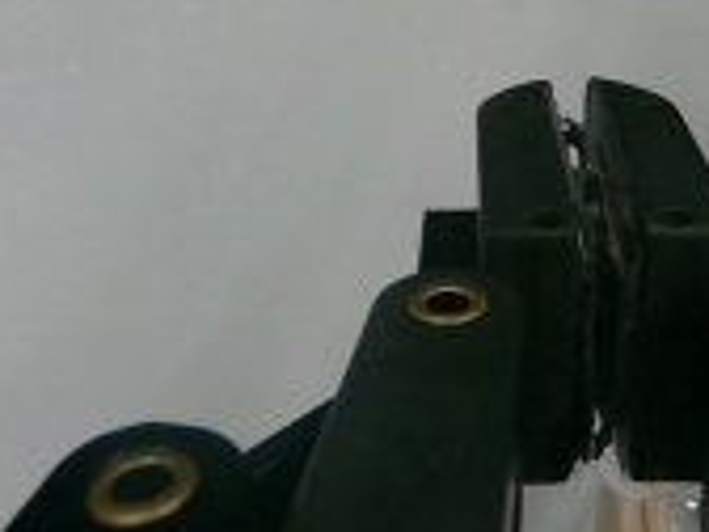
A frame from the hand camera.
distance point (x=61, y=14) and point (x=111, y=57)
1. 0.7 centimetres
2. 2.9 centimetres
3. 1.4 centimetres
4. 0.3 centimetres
2. 2.9 centimetres

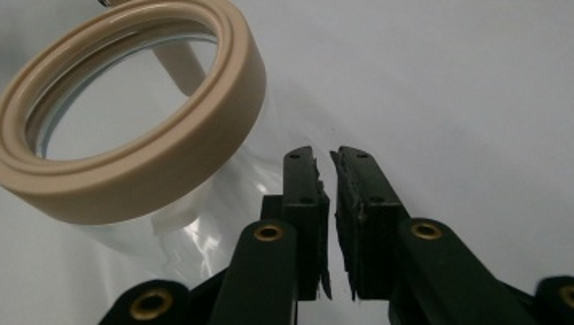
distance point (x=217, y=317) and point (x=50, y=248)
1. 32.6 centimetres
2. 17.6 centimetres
2. 17.6 centimetres

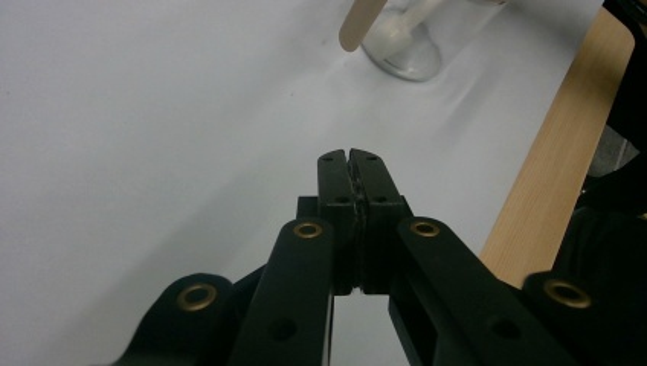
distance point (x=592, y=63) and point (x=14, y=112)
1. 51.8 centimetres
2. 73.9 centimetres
1. 51.8 centimetres

